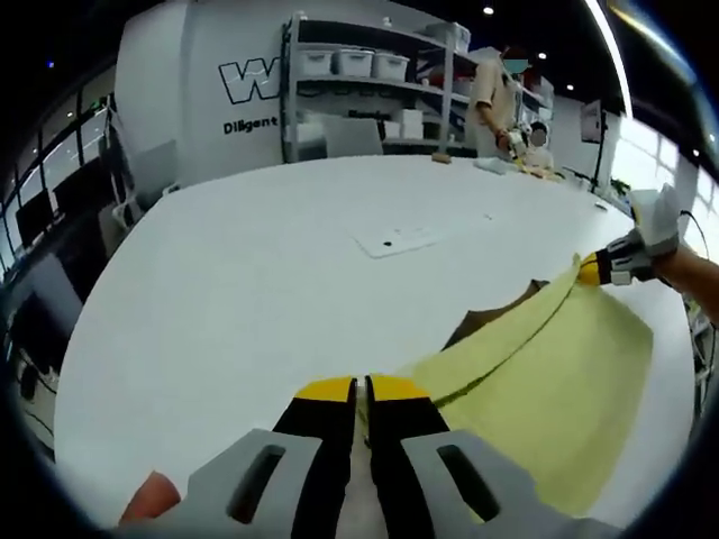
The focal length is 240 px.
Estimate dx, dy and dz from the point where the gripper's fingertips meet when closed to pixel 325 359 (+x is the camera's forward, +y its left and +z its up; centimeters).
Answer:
(4.1, 2.7, -1.6)

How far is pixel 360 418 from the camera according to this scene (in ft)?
0.417

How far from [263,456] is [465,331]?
0.174 m

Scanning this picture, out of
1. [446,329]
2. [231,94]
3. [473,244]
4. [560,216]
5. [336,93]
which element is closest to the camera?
[446,329]

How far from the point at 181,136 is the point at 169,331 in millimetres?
2129

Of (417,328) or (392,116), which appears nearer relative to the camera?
(417,328)

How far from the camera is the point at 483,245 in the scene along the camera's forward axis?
0.307m

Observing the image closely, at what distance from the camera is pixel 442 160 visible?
803 millimetres

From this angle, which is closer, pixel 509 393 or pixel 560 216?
pixel 509 393

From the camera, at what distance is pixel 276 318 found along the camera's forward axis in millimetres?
194

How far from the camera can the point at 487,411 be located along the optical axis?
0.386 feet

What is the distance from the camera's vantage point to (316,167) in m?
0.651

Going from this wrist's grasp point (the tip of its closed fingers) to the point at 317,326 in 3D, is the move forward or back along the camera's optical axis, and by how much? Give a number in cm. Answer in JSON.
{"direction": "forward", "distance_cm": 6.6}

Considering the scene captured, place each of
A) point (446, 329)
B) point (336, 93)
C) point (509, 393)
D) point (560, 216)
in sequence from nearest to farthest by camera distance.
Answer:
point (509, 393), point (446, 329), point (560, 216), point (336, 93)

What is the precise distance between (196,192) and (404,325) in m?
0.665

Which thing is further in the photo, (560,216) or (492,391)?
(560,216)

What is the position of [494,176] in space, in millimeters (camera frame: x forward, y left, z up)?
(727, -472, 336)

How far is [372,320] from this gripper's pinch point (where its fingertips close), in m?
0.074

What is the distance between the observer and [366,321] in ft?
0.644

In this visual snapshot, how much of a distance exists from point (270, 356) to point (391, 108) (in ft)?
9.473

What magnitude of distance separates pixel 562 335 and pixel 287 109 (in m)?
2.432

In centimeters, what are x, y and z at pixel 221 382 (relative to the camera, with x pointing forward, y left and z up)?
(13.9, 10.6, -8.4)

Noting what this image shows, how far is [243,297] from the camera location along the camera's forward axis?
21.3 centimetres

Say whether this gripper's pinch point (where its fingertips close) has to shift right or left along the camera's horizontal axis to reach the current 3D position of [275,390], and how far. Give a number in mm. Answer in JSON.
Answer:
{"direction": "left", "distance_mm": 59}

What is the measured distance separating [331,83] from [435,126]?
128.7 centimetres

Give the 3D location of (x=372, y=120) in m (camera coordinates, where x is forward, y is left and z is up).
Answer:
(1.570, -0.058, 1.135)

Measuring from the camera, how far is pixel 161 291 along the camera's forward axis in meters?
0.208
